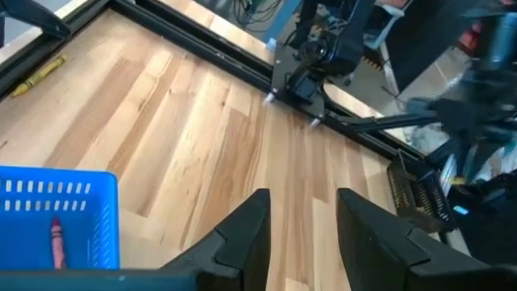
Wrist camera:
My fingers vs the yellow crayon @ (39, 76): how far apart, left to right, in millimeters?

left by 290 mm

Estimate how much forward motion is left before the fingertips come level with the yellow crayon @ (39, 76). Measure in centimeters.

~28.0 cm

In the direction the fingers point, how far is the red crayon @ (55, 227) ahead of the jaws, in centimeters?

~14.9 cm

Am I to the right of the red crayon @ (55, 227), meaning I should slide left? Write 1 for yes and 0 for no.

1

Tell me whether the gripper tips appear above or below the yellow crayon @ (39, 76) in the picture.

below

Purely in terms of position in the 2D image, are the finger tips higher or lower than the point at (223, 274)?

higher

